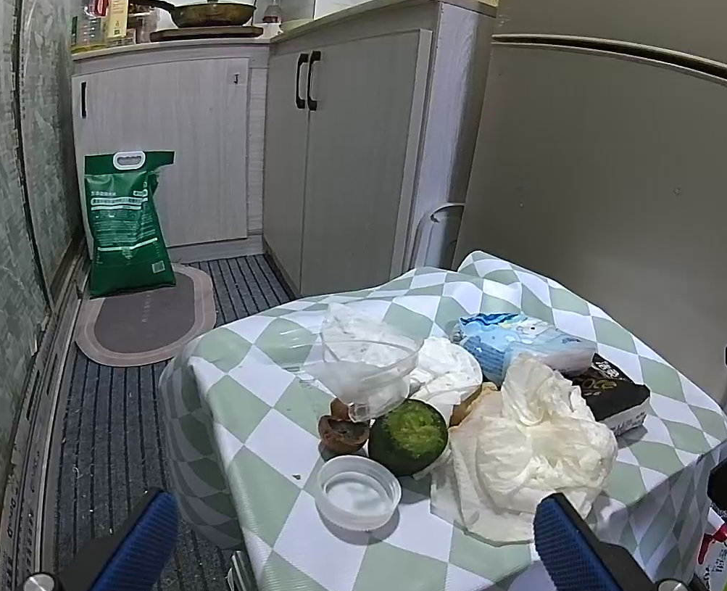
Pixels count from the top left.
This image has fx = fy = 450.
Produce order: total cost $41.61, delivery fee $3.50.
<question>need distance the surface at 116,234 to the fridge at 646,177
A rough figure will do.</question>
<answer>123 cm</answer>
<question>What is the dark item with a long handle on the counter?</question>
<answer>a frying pan</answer>
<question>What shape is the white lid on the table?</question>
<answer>The white lid is round.</answer>
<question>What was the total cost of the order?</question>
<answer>The total cost was $41.61.</answer>
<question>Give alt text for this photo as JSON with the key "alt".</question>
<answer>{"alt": "A cluttered table with a checked cloth in a kitchen, with a green fruit, crumpled plastic and a white lid on it"}</answer>
